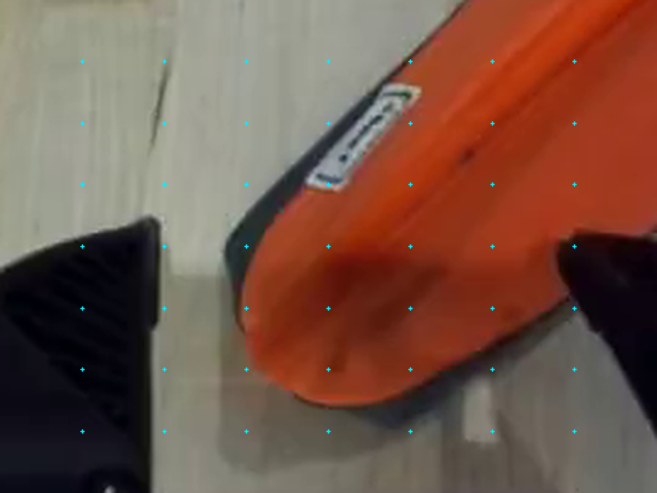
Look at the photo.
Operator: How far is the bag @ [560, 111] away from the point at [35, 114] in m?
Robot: 0.168 m
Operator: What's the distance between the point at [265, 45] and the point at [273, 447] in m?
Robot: 0.131 m
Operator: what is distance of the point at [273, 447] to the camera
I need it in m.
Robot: 0.278 m
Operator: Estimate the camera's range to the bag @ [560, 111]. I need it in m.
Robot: 0.221 m
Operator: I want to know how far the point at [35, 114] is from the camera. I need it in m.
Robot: 0.291 m
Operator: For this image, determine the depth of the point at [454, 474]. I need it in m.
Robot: 0.281 m
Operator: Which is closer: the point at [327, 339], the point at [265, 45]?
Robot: the point at [327, 339]
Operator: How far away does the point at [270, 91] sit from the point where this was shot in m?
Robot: 0.298 m
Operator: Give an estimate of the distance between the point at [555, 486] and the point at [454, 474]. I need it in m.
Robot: 0.029 m
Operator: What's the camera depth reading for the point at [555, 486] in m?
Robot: 0.283 m
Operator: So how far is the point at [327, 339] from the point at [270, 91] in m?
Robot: 0.103 m
